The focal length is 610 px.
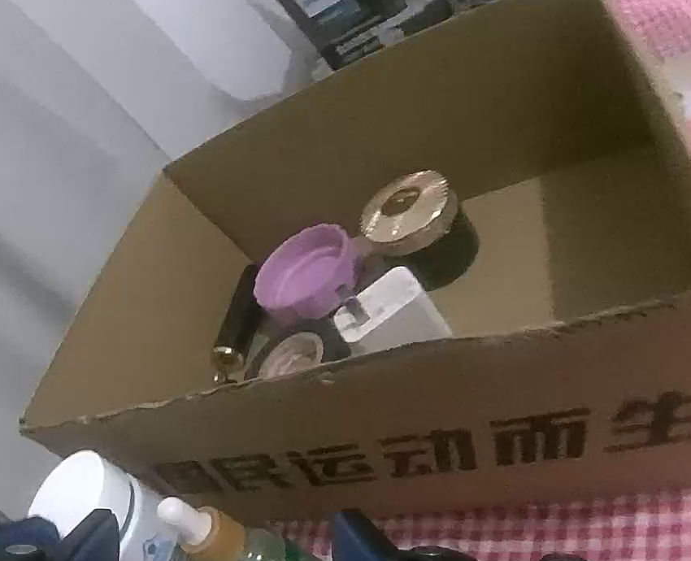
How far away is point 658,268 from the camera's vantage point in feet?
0.886

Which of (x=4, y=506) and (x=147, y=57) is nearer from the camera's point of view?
(x=4, y=506)

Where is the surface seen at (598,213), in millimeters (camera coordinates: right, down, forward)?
(141, -41, 316)

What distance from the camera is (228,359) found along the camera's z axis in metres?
0.383

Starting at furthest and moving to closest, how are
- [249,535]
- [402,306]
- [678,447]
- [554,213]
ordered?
[554,213] > [402,306] > [249,535] > [678,447]

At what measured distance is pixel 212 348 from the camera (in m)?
0.388

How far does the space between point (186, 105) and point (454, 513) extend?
4.489 feet

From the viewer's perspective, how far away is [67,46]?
1.310 m

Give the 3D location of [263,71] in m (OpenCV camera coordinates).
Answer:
(-0.203, -0.576, 1.589)

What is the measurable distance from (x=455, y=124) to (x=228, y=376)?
211mm

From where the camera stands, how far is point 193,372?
1.207 feet

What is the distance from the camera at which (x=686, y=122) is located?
171mm

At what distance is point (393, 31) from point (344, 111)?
86.5 cm

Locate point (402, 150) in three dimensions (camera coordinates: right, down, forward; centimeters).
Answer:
(3.5, -7.7, 35.5)

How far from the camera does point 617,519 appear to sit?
20.7 cm

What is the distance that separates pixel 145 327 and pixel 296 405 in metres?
0.172

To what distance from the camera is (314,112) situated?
34.8cm

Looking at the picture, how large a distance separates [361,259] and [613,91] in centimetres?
19.0

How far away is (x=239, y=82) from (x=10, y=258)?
0.719m

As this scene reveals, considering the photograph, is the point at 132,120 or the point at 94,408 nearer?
the point at 94,408

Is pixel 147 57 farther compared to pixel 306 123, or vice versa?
pixel 147 57

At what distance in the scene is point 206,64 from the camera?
1.391m

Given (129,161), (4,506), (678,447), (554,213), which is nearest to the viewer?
(678,447)
